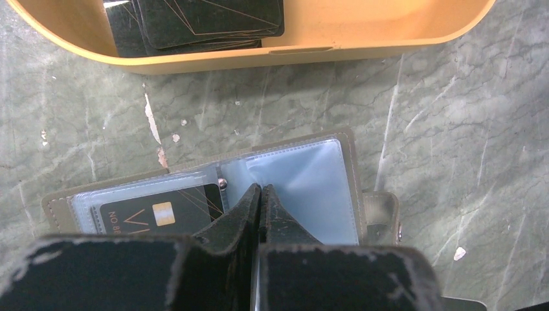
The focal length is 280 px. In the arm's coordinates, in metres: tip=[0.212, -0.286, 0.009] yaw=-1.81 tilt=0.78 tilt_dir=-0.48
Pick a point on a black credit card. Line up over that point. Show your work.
Black credit card: pixel (176, 212)
Going straight down, the gripper lands at: (260, 187)
Gap right in the picture ≈ -0.044 m
Gap up in the picture ≈ -0.011 m
Picture right, in the arm's axes = (cos(yaw), sin(yaw)) = (cos(-1.81), sin(-1.81)) = (-0.237, -0.972)
Picture up, in the arm's axes = (-sin(yaw), cos(yaw)) = (0.972, -0.237)
Move = gap right · picture right + gap up · picture up = -0.044 · (-0.237, -0.972) + (-0.011) · (0.972, -0.237) = (0.000, 0.045) m
Target = tip + move = (0.212, -0.286) + (0.000, 0.045) = (0.212, -0.241) m
Distance to move = √(0.000² + 0.045²) = 0.045 m
Already lined up (within 0.02 m)? 0.045 ≥ 0.02, so no
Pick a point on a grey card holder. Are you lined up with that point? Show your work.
Grey card holder: pixel (307, 165)
Going straight down, the gripper lands at: (260, 187)
Gap right in the picture ≈ 0.025 m
Gap up in the picture ≈ 0.013 m
Picture right, in the arm's axes = (cos(yaw), sin(yaw)) = (cos(-1.81), sin(-1.81)) = (-0.237, -0.972)
Picture up, in the arm's axes = (-sin(yaw), cos(yaw)) = (0.972, -0.237)
Move = gap right · picture right + gap up · picture up = 0.025 · (-0.237, -0.972) + 0.013 · (0.972, -0.237) = (0.007, -0.027) m
Target = tip + move = (0.212, -0.286) + (0.007, -0.027) = (0.219, -0.313) m
Distance to move = √(0.007² + (-0.027)²) = 0.028 m
Lined up (within 0.02 m)? 0.028 ≥ 0.02, so no
